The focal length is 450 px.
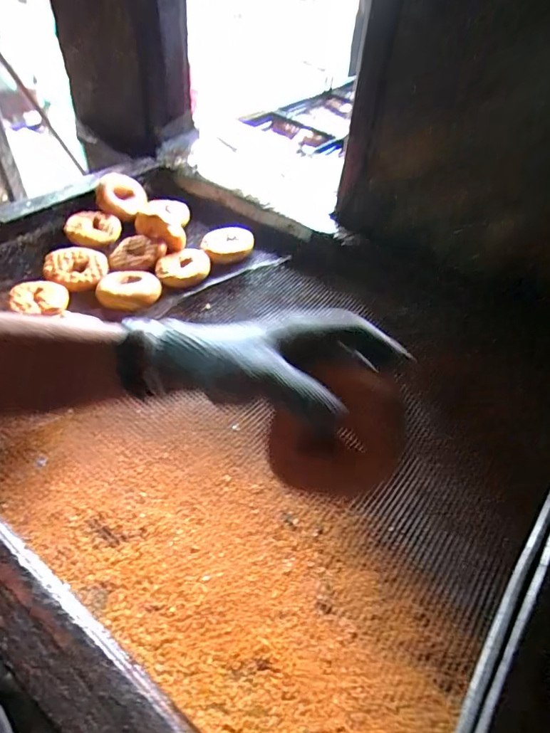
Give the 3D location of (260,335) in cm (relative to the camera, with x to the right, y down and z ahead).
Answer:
(-1.0, -2.2, 32.2)

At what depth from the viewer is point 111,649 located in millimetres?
369

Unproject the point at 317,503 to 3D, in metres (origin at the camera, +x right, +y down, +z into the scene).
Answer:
(0.068, 0.219, 0.715)

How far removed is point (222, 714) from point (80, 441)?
0.43 m

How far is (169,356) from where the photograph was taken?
1.033 ft

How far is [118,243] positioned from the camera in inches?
35.56

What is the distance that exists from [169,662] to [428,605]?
0.36 metres

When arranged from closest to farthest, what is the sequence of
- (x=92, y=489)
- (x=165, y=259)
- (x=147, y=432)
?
1. (x=92, y=489)
2. (x=147, y=432)
3. (x=165, y=259)

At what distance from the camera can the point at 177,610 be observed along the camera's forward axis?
54.0 cm

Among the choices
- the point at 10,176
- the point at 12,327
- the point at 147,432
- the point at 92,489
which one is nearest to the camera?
the point at 12,327

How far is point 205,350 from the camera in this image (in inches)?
12.23

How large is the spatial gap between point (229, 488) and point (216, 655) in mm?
240

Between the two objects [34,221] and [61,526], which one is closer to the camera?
[61,526]

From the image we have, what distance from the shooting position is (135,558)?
57.7 centimetres

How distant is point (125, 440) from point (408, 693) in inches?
20.72

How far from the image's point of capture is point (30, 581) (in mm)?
400

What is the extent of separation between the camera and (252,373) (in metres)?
0.30

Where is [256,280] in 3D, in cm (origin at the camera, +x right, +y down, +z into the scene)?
(-3.7, -16.9, 87.5)

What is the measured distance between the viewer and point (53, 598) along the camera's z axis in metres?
0.39

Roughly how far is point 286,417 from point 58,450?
0.52 m

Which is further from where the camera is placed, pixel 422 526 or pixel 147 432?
pixel 147 432

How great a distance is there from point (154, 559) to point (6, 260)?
2.091 ft

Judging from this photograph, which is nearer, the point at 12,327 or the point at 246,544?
the point at 12,327
